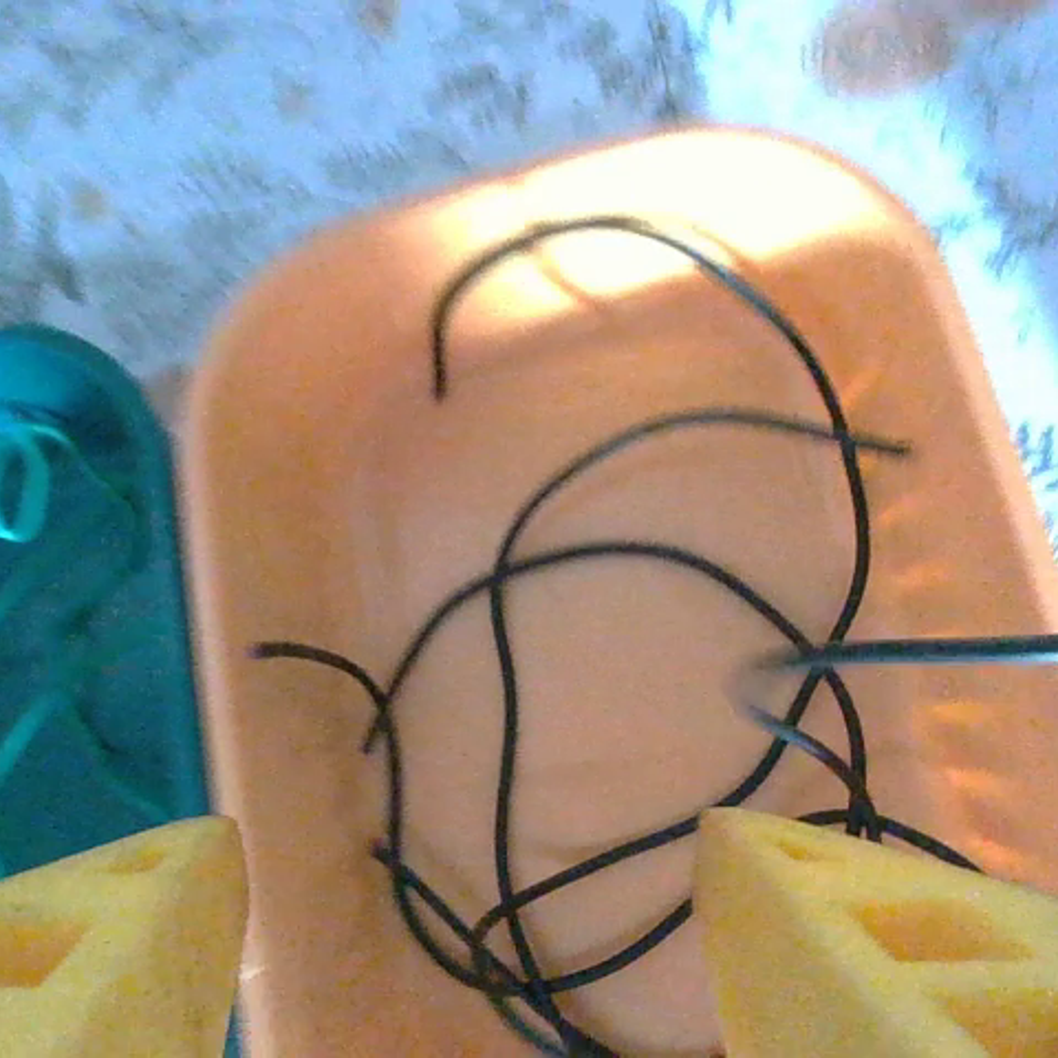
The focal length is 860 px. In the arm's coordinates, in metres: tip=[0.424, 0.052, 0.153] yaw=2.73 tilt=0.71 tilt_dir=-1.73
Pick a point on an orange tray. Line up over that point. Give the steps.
Orange tray: pixel (984, 728)
Where the gripper would land: (578, 791)
Error right in the picture ≈ 0.088 m
Error up in the picture ≈ 0.012 m
Picture right, in the arm's axes = (cos(yaw), sin(yaw)) = (cos(2.73), sin(2.73)) = (-0.916, 0.400)
Picture up, in the arm's axes = (-sin(yaw), cos(yaw)) = (-0.400, -0.916)
Move = error right × picture right + error up × picture up = 0.088 × (-0.916, 0.400) + 0.012 × (-0.400, -0.916) = (-0.085, 0.024) m
New position = tip + move = (0.424, 0.052) + (-0.085, 0.024) = (0.339, 0.076) m
Distance to move = √((-0.085)² + 0.024²) = 0.088 m
Lined up before the move (within 0.02 m)? 0.088 ≥ 0.02, so no
